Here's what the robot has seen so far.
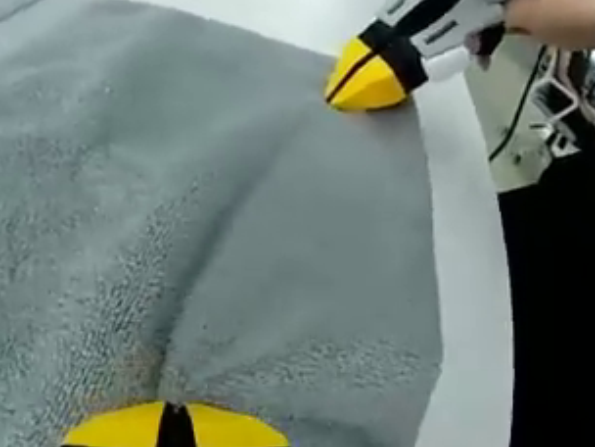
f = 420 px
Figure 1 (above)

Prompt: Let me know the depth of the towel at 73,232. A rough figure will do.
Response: 13 cm.

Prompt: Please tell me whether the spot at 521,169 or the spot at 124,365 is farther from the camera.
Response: The spot at 521,169.

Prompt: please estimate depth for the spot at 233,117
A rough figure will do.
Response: 21 cm.

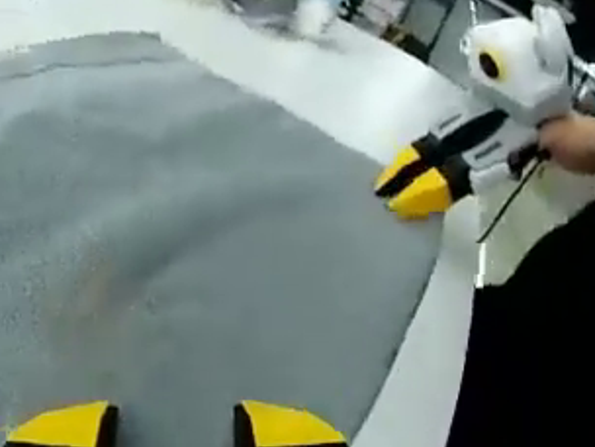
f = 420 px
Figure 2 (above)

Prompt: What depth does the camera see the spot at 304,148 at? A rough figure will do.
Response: 34 cm.

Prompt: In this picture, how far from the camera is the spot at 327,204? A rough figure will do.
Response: 28 cm.

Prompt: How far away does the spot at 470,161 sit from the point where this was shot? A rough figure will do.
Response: 29 cm.

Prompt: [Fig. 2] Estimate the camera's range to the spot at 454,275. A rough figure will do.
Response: 30 cm.

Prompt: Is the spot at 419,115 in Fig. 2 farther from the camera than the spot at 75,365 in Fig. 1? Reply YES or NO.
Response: YES.

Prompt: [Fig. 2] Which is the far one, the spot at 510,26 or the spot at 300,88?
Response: The spot at 300,88.

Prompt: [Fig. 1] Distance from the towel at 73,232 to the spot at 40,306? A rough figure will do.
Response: 3 cm.

